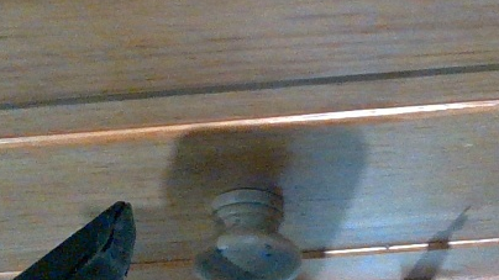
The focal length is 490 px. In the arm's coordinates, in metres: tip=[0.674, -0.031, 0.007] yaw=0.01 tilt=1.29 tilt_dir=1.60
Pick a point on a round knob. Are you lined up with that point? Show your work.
Round knob: at (250, 244)
Where the gripper would land if lowered straight down: (328, 224)
Offset right in the image ≈ -0.016 m
Offset up in the image ≈ -0.004 m
Image right, in the arm's axes = (cos(yaw), sin(yaw)) = (cos(0.01), sin(0.01)) = (1.000, 0.010)
Image up, in the arm's axes = (-sin(yaw), cos(yaw)) = (-0.010, 1.000)
Move = offset right × image right + offset up × image up = -0.016 × (1.000, 0.010) + (-0.004) × (-0.010, 1.000) = (-0.016, -0.004) m
New position = tip + move = (0.674, -0.031) + (-0.016, -0.004) = (0.658, -0.035) m
Length of the move = √((-0.016)² + (-0.004)²) = 0.016 m
Lined up (within 0.02 m)? 0.016 < 0.02, so yes
